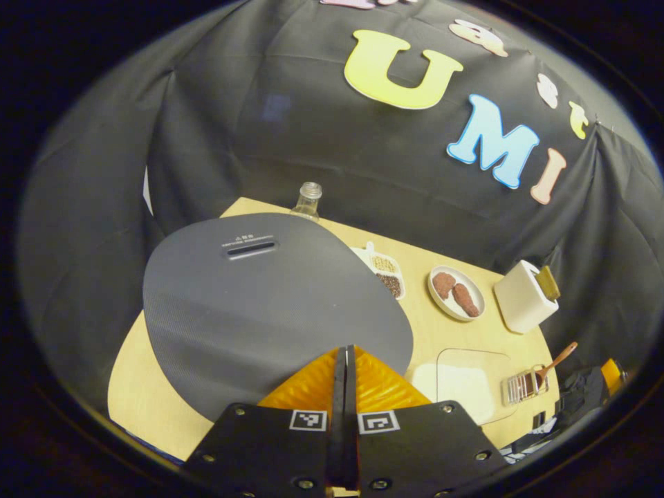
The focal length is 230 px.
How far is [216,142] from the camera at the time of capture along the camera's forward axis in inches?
20.82

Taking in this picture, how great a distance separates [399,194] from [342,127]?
31.1cm

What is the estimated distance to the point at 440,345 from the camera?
410 millimetres

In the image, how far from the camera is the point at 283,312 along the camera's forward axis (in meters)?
0.165

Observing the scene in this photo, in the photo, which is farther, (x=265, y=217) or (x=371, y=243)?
(x=371, y=243)

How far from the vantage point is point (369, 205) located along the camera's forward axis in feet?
2.363

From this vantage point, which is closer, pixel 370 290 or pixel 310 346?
pixel 310 346

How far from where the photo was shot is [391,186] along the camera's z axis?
2.209ft

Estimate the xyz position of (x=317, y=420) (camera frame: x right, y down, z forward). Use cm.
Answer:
(-0.8, 7.5, 6.1)

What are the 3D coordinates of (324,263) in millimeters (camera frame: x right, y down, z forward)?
(-8, 17, 219)

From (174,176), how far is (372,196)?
26.82 inches

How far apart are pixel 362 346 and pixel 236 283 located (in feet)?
0.389

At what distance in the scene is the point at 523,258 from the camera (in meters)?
0.878

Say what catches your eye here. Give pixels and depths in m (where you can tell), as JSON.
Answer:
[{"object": "table", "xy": [137, 395]}, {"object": "rice cooker", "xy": [262, 303], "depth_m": 0.165}]

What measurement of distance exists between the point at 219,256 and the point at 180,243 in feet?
0.163

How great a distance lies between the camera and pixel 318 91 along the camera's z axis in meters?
0.458

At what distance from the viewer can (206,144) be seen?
0.526 meters

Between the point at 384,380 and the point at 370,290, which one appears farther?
the point at 370,290
